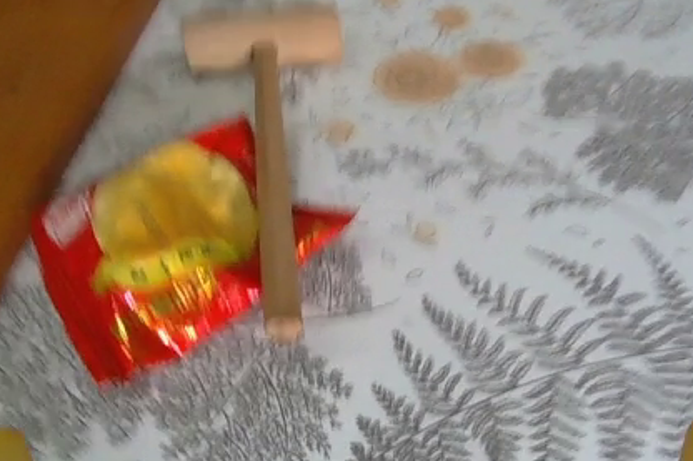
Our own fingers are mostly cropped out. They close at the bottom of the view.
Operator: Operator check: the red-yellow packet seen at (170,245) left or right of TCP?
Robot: left
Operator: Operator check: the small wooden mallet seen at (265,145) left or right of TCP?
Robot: left
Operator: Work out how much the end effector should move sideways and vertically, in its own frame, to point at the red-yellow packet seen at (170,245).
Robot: 6.1 cm left, 3.2 cm down
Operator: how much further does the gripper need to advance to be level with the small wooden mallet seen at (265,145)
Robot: 16.6 cm
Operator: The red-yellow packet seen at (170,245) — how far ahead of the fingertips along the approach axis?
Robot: 12.6 cm
